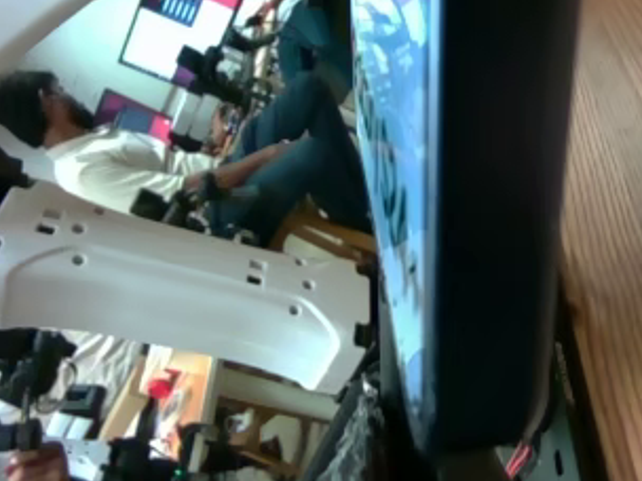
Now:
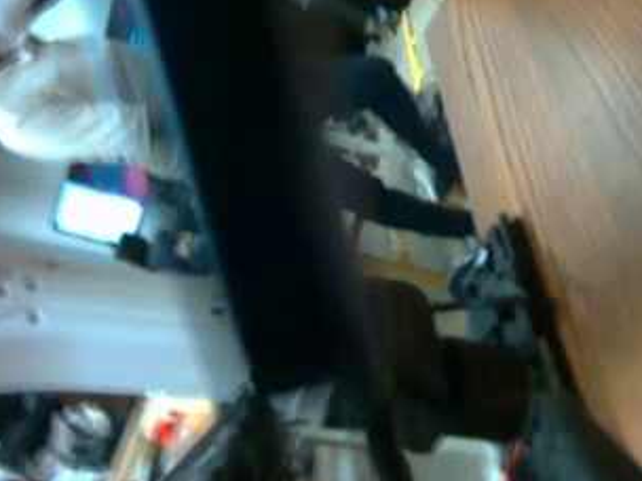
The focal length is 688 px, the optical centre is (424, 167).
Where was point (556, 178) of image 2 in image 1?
[588, 186]
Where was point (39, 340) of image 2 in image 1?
[79, 281]
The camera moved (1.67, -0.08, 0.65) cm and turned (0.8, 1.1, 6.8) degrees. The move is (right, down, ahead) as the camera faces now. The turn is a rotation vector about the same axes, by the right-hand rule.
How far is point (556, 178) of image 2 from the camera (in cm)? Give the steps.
Match in image 1: (588, 186)
Lens distortion: small
With the camera's turn undone = (588, 186) rotated by (-0.8, -1.1, -6.8) degrees = (576, 177)
Disparity in x = 576 - 556 = 20 px
Pixels from centre = 576 - 424 = 152 px
Depth = (focal length · move right - pixels from centre · move ahead) / disparity = (688 · 1.67 - 152 · 0.65) / 20 = (1148.96 - 98.8) / 20 = 1050.16 / 20 = 52.5 cm
